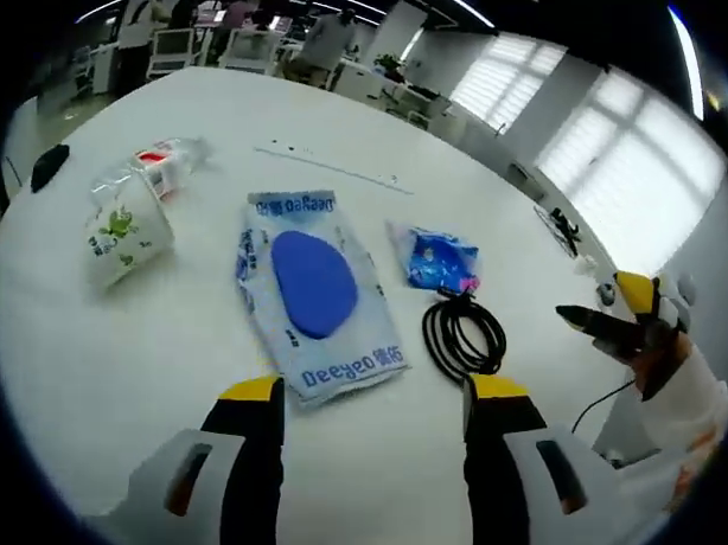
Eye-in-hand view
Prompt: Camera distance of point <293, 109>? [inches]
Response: Approx. 19.3 inches

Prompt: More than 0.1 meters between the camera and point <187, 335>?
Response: Yep

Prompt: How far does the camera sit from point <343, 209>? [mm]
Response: Approx. 325 millimeters

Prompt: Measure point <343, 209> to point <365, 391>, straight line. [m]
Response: Approx. 0.228 meters

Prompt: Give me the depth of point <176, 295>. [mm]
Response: Approx. 165 millimeters

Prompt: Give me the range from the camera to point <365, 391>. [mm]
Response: Approx. 191 millimeters

